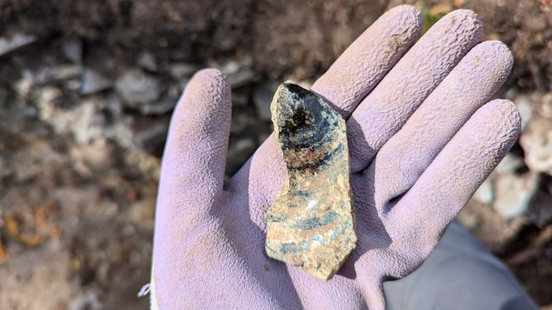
The camera sees the ceramic shard at a depth of 25.2cm.
Of the pair the spot at (495, 193) and the spot at (336, 130), the one farther out is the spot at (495, 193).
The camera is separated from the spot at (265, 159) by 25.8cm.
The ceramic shard at (310, 185) and the spot at (495, 193) are 16.7cm apart.
